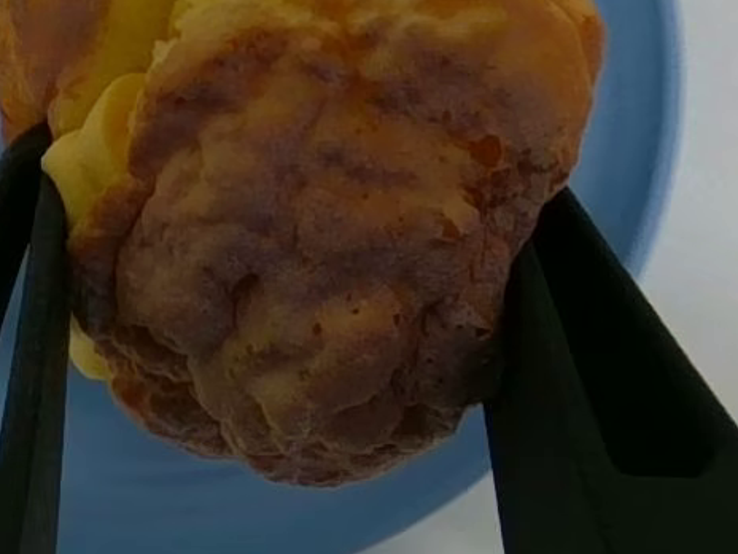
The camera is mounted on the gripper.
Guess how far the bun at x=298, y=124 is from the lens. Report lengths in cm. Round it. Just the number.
10
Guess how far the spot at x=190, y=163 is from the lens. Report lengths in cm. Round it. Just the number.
10
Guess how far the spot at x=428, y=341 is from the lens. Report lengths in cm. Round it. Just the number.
11
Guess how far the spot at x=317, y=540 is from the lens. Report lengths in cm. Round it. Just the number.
19
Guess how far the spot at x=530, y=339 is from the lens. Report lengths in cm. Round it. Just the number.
11
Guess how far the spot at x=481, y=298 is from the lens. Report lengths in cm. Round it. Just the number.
11
